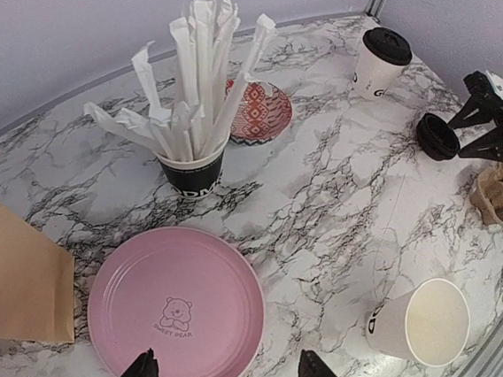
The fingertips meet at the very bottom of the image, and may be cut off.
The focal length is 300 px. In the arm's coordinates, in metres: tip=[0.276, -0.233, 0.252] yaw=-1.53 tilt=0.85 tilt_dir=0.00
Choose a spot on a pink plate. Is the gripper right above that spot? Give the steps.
Pink plate: at (175, 292)
Spot straight below the gripper: (219, 347)
Error right in the picture: about -0.050 m
Error up in the picture: about 0.063 m
Picture right, in the arm's axes = (cos(yaw), sin(yaw)) = (cos(-1.53), sin(-1.53)) = (0.041, -0.999)
Picture up, in the arm's axes = (-sin(yaw), cos(yaw)) = (0.999, 0.041)
Move = error right * picture right + error up * picture up = -0.050 * (0.041, -0.999) + 0.063 * (0.999, 0.041) = (0.061, 0.053) m
New position = tip + move = (0.276, -0.233) + (0.061, 0.053) = (0.337, -0.180) m
Length of the move = sqrt(0.061^2 + 0.053^2) = 0.081 m
Lined up (within 0.02 m)? 0.081 >= 0.02, so no
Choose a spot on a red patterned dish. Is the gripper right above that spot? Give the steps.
Red patterned dish: at (264, 115)
Spot straight below the gripper: (219, 347)
Error right in the picture: about 0.068 m
Error up in the picture: about 0.318 m
Picture right, in the arm's axes = (cos(yaw), sin(yaw)) = (cos(-1.53), sin(-1.53)) = (0.041, -0.999)
Picture up, in the arm's axes = (-sin(yaw), cos(yaw)) = (0.999, 0.041)
Move = error right * picture right + error up * picture up = 0.068 * (0.041, -0.999) + 0.318 * (0.999, 0.041) = (0.320, -0.055) m
New position = tip + move = (0.276, -0.233) + (0.320, -0.055) = (0.596, -0.288) m
Length of the move = sqrt(0.320^2 + (-0.055)^2) = 0.325 m
Lined up (within 0.02 m)? 0.325 >= 0.02, so no
